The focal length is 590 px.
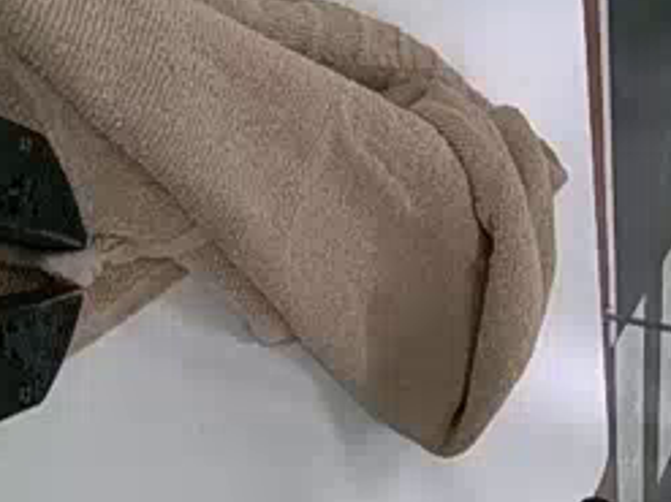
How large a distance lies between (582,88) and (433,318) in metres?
0.33

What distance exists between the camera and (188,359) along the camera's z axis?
0.804 ft

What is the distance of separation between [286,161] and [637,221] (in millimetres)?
3794

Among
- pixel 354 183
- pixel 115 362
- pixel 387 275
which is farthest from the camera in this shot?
pixel 387 275

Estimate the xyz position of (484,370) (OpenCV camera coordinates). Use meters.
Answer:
(0.076, 0.061, 0.308)

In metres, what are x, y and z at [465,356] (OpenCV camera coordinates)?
(0.067, 0.056, 0.313)

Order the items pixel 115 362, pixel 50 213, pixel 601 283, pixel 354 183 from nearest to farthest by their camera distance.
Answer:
pixel 50 213, pixel 115 362, pixel 354 183, pixel 601 283

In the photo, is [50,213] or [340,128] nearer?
[50,213]

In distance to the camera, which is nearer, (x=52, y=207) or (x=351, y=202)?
(x=52, y=207)

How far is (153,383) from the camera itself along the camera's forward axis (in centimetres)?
23.3

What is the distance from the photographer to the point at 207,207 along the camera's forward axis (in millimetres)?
207

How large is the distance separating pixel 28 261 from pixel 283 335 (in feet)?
0.40

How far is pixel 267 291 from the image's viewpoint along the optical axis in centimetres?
23.9

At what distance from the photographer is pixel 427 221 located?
27.5 cm

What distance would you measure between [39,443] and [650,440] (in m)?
5.34

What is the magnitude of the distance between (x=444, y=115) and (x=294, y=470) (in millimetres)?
195

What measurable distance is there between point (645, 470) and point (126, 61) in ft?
17.77

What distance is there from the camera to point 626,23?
300.6cm

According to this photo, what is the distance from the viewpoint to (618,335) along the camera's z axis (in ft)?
11.79

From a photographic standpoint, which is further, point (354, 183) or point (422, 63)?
point (422, 63)

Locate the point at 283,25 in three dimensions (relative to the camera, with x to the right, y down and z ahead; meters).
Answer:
(-0.021, -0.092, 0.241)

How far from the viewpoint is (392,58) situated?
283 millimetres

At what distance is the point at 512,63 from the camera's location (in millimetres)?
425
